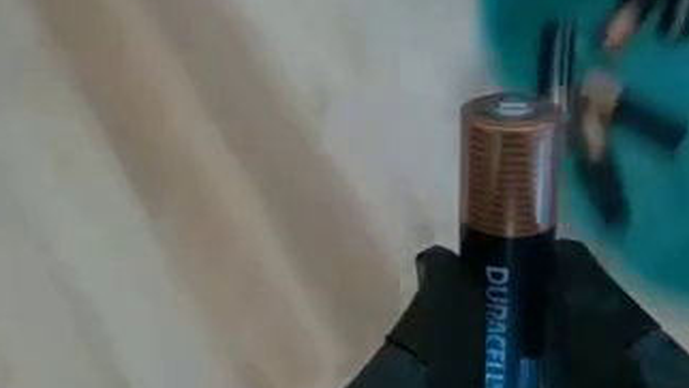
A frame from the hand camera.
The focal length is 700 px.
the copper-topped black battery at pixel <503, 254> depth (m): 0.09
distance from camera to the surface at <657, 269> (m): 0.28
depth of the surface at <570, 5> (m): 0.29
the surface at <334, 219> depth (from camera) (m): 0.31
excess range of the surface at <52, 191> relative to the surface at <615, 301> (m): 0.25
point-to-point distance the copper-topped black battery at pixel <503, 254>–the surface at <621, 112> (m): 0.22
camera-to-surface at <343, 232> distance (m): 0.31
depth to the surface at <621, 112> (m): 0.29
